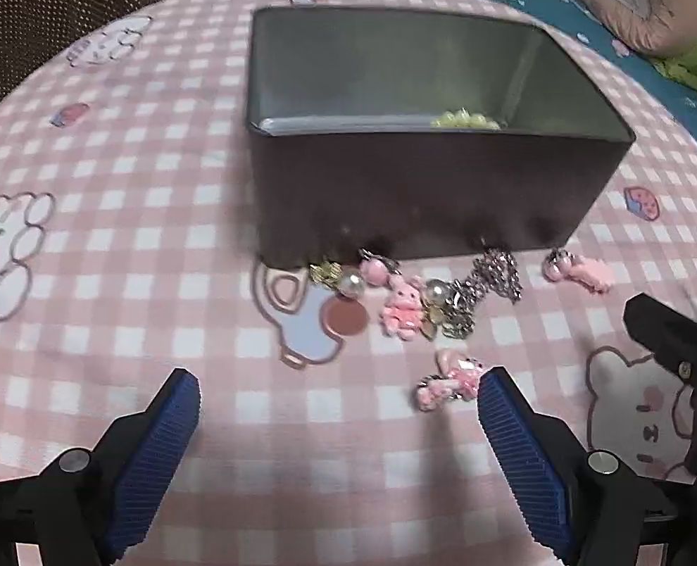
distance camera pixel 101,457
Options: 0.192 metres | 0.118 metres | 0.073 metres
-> 0.073 metres
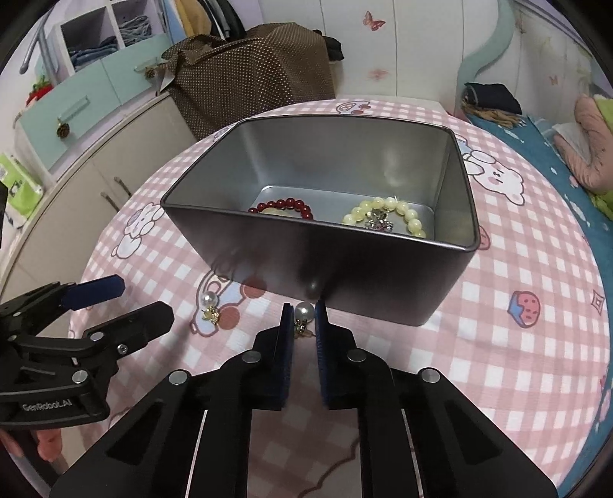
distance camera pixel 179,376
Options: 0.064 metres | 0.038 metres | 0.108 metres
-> 0.064 metres
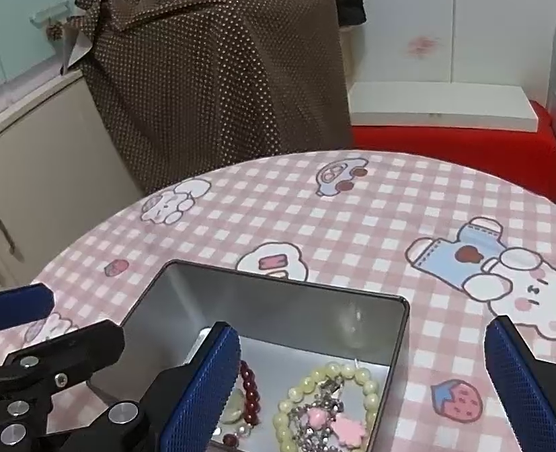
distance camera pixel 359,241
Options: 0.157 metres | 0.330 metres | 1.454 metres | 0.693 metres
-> 0.330 metres
